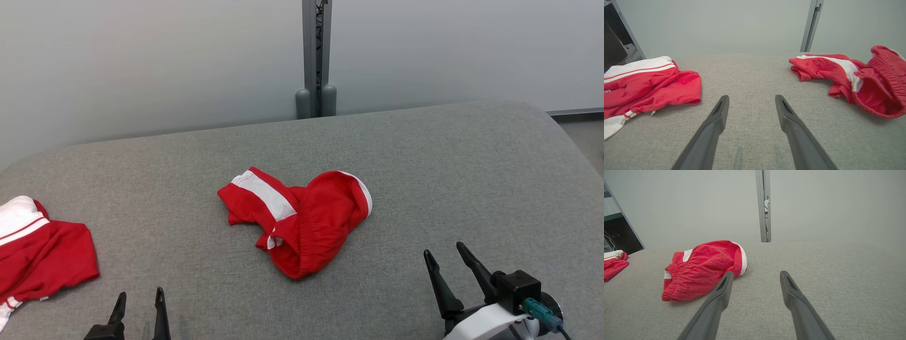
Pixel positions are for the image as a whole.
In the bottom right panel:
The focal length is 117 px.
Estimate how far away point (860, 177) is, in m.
0.500
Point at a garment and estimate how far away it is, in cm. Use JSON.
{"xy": [705, 269], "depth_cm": 21.1}
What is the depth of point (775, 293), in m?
0.218
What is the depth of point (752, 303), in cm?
20.6
